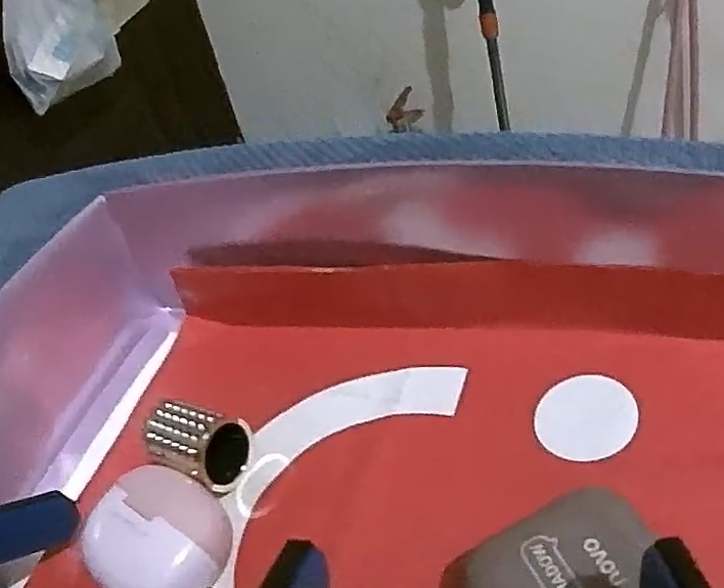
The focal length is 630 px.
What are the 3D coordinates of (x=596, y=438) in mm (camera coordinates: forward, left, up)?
(174, -69, -42)

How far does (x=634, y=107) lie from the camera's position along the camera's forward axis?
1.212 metres

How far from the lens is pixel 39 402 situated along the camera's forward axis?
0.796ft

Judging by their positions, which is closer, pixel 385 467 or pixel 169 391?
pixel 385 467

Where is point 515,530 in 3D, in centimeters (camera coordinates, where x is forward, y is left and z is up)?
(14.2, -3.7, -5.8)

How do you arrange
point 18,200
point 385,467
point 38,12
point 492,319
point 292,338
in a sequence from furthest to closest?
point 38,12
point 18,200
point 292,338
point 492,319
point 385,467

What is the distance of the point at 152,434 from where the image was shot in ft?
0.664

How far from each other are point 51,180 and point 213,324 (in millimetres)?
395

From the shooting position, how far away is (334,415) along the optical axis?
21.3 centimetres

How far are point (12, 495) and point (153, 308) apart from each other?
0.113 metres

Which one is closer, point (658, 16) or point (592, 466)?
point (592, 466)

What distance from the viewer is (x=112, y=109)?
3.778ft

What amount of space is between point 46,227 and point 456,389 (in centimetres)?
39.3

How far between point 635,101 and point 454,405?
1.224 m

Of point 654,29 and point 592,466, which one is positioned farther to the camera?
point 654,29

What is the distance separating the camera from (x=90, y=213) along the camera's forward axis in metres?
0.259

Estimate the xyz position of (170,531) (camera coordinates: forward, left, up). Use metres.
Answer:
(0.167, 0.058, -0.066)

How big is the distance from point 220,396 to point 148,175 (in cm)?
28.0

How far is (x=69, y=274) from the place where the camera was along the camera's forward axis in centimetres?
25.5

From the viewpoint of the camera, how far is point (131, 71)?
119.5cm

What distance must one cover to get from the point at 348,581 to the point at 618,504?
0.079 metres

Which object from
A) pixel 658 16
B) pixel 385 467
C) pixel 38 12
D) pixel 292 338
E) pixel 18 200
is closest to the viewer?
pixel 385 467

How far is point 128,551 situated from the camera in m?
0.166
